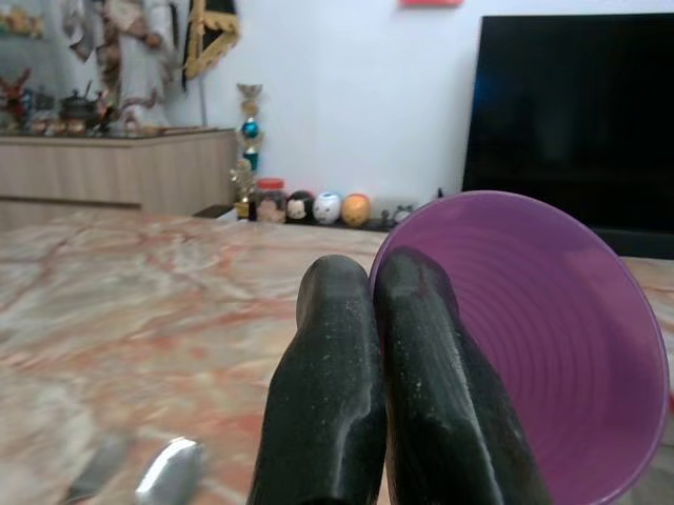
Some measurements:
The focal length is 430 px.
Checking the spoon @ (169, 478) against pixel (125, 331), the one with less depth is the spoon @ (169, 478).
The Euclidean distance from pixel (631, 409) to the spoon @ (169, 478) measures 28.9 cm.
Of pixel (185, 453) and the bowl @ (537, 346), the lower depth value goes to the bowl @ (537, 346).
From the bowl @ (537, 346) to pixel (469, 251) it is 3.4 cm.
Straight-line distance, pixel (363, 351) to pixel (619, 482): 6.5 cm.
